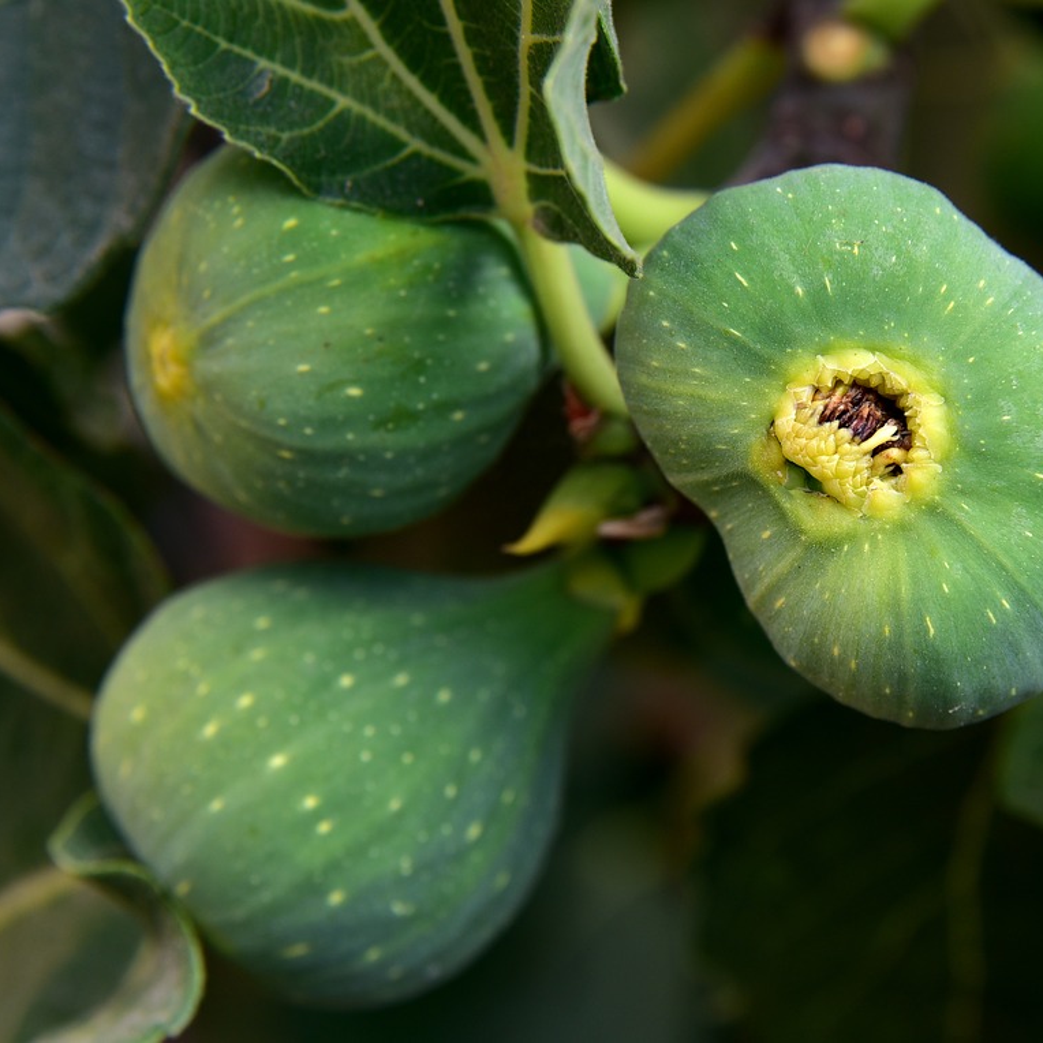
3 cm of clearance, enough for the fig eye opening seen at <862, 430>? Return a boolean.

true

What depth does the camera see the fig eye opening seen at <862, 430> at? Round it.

17 cm from the camera.

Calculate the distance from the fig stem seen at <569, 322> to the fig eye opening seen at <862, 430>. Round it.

Around 4 cm.

